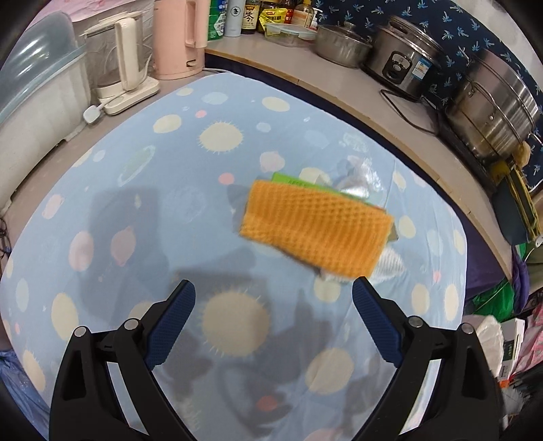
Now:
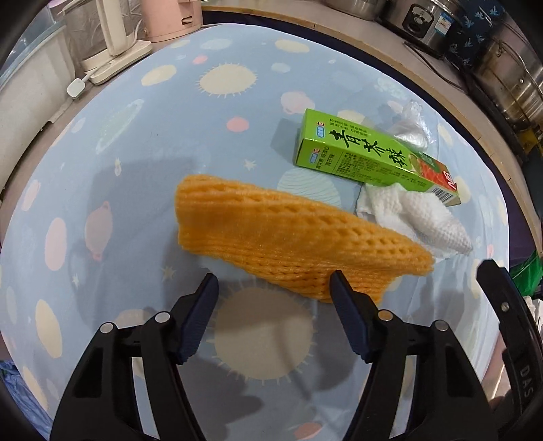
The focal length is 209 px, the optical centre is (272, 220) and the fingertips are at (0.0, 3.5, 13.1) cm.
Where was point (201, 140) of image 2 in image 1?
[200, 188]
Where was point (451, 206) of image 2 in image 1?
[392, 241]
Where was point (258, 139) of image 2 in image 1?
[239, 191]
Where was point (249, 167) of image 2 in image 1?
[232, 213]
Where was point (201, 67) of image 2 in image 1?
[202, 122]
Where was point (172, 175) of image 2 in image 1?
[179, 213]
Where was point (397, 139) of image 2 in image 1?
[341, 193]
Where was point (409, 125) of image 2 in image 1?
[356, 179]
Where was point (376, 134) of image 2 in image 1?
[324, 189]
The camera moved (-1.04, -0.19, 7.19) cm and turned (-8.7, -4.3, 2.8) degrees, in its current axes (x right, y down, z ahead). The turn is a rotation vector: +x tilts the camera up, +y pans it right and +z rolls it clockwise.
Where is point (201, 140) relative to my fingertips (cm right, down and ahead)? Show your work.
In image 1: (200, 188)
Lens distortion: too large to triangulate
Estimated depth ≈ 15.1 cm
Right of the camera ≈ -5.6 cm
Down from the camera ≈ -6.3 cm
Offset = (right, down, depth) - fingertips = (-5.6, -6.3, 15.1) - (0.0, 3.5, 13.1) = (-5.6, -9.8, 2.0) cm
Between the fingers? no
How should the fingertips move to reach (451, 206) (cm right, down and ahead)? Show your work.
In image 1: (392, 241)
Lens distortion: too large to triangulate
Estimated depth ≈ 16.1 cm
Right of the camera ≈ 19.1 cm
Down from the camera ≈ -1.4 cm
Offset = (right, down, depth) - fingertips = (19.1, -1.4, 16.1) - (0.0, 3.5, 13.1) = (19.1, -4.9, 3.0) cm
Between the fingers? no
